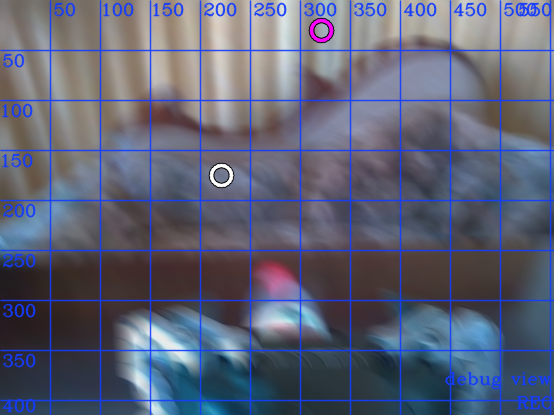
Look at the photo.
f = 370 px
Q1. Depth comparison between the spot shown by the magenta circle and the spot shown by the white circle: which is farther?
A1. The spot shown by the magenta circle sits farther back.

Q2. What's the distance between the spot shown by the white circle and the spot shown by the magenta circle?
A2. approx 108 cm

